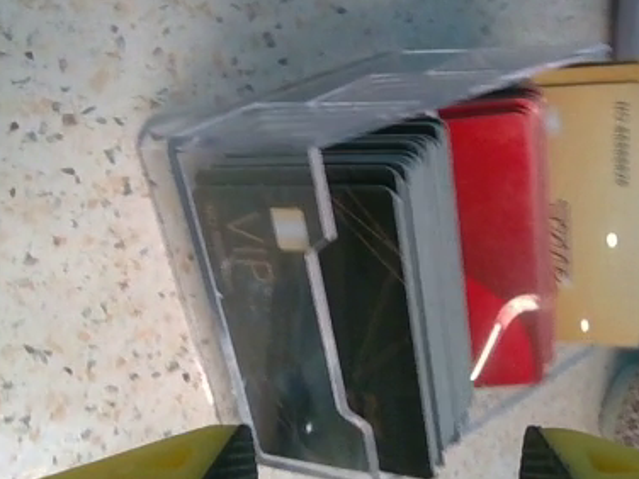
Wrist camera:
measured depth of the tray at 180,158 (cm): 17.4
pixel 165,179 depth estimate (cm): 17.3
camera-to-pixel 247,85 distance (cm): 18.2
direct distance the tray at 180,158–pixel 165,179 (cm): 0.7
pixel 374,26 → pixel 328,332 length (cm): 10.1
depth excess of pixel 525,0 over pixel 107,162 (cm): 9.6
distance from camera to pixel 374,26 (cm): 20.8
